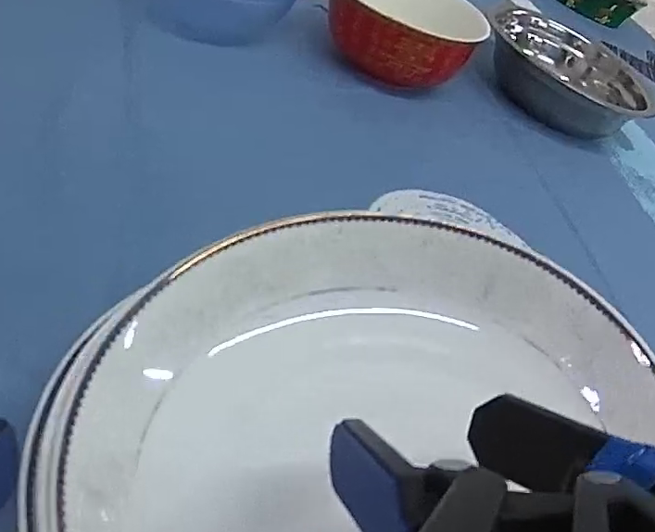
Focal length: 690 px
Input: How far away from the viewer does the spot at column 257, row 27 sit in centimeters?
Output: 39.5
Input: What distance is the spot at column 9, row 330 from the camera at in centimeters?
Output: 20.9
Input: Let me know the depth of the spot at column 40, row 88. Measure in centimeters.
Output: 30.8
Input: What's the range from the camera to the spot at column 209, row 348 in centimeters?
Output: 16.5
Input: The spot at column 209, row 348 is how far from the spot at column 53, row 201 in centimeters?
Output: 13.0
